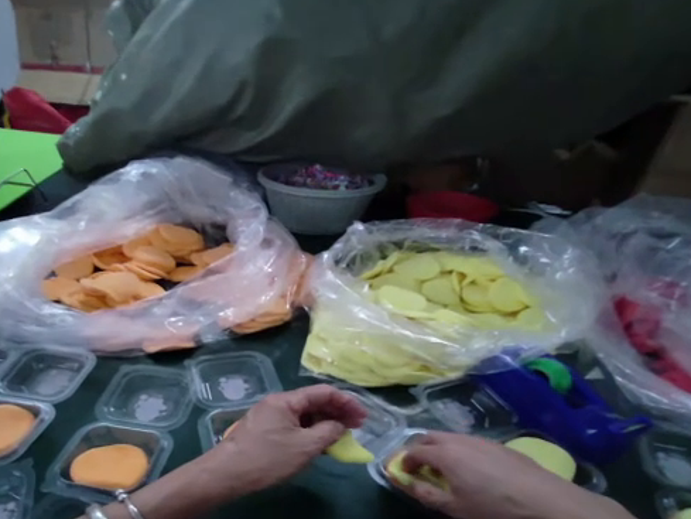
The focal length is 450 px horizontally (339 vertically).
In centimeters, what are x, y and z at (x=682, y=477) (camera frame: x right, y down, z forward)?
(30.8, 26.5, 42.5)

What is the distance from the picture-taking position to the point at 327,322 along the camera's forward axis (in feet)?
1.71

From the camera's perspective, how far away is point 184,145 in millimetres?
867

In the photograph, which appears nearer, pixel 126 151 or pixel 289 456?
pixel 289 456

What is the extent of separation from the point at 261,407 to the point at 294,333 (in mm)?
314

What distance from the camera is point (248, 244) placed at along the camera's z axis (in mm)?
583

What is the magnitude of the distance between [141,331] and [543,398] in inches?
16.74

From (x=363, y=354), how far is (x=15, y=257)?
1.358ft

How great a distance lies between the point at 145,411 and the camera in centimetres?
39.2

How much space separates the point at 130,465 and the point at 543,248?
54.8cm

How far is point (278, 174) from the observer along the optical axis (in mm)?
950

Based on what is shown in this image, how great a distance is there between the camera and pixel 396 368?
483mm

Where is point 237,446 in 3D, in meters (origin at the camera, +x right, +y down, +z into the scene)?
(-0.064, 0.151, 0.247)

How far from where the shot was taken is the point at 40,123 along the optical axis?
1895mm

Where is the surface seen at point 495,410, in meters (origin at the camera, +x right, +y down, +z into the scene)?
(0.153, 0.202, 0.458)

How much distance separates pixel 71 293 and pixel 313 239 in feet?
1.66

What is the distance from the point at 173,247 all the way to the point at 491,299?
0.48 metres

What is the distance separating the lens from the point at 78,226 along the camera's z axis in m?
0.52

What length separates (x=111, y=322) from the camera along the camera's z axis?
469 millimetres
